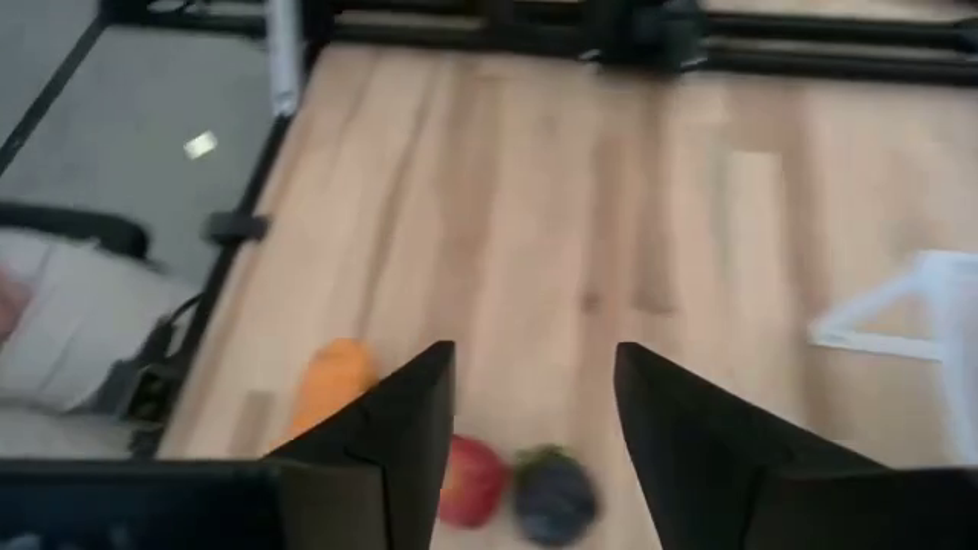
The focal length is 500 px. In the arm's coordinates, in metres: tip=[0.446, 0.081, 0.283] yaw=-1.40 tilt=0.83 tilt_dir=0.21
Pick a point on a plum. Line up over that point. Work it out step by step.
Plum: at (553, 492)
Spot straight below the gripper: (523, 472)
Gap right in the picture ≈ 0.019 m
Gap up in the picture ≈ -0.013 m
Picture right, in the arm's axes = (cos(yaw), sin(yaw)) = (cos(-1.40), sin(-1.40)) = (0.170, -0.985)
Picture up, in the arm's axes = (-sin(yaw), cos(yaw)) = (0.985, 0.170)
Move = gap right × picture right + gap up × picture up = 0.019 × (0.170, -0.985) + (-0.013) × (0.985, 0.170) = (-0.010, -0.021) m
Target = tip + move = (0.446, 0.081) + (-0.010, -0.021) = (0.436, 0.060) m
Length of the move = √((-0.010)² + (-0.021)²) = 0.023 m
Already lined up (within 0.02 m)? 0.023 ≥ 0.02, so no
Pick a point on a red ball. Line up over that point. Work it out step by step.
Red ball: at (471, 477)
Spot straight below the gripper: (523, 472)
Gap right in the picture ≈ -0.035 m
Gap up in the picture ≈ -0.004 m
Picture right, in the arm's axes = (cos(yaw), sin(yaw)) = (cos(-1.40), sin(-1.40)) = (0.170, -0.985)
Picture up, in the arm's axes = (-sin(yaw), cos(yaw)) = (0.985, 0.170)
Move = gap right × picture right + gap up × picture up = -0.035 × (0.170, -0.985) + (-0.004) × (0.985, 0.170) = (-0.010, 0.034) m
Target = tip + move = (0.446, 0.081) + (-0.010, 0.034) = (0.436, 0.115) m
Length of the move = √((-0.010)² + 0.034²) = 0.035 m
Already lined up (within 0.02 m)? 0.035 ≥ 0.02, so no
